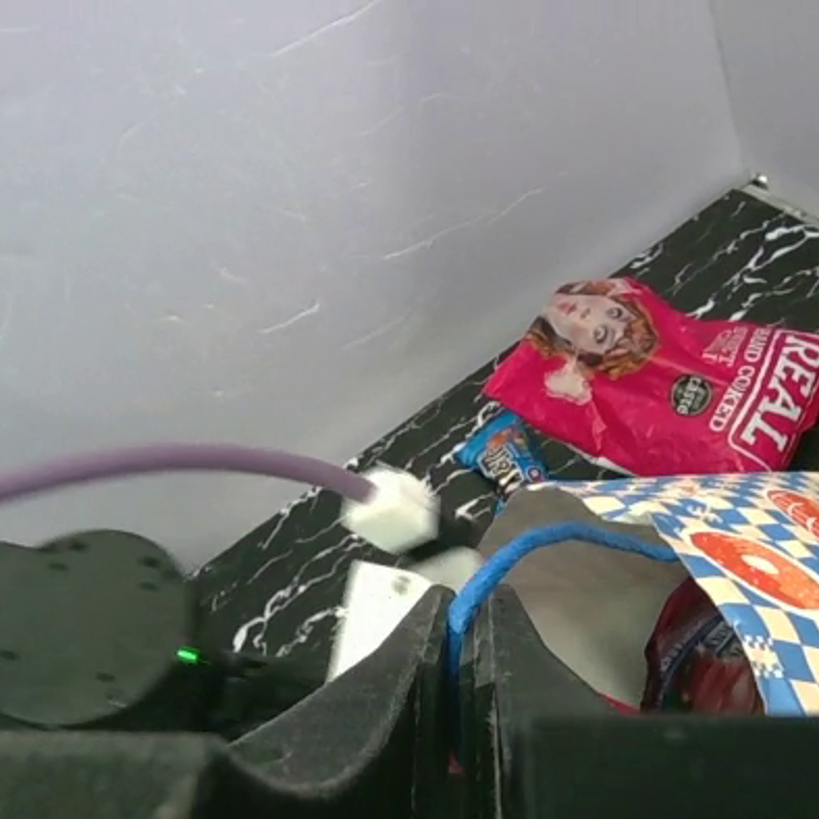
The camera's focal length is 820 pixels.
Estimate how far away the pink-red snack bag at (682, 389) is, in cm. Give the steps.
Actual span ≈ 22.6 cm
Edge pixels: (518, 347), (812, 423)
Span in the image = √((812 - 518)² + (423 - 347)²) = 304 px
Distance = focal length × actual span / span in the image = 820 × 22.6 / 304 = 61.0 cm
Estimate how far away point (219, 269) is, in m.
0.682
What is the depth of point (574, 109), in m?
0.734
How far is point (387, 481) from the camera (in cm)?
22.2
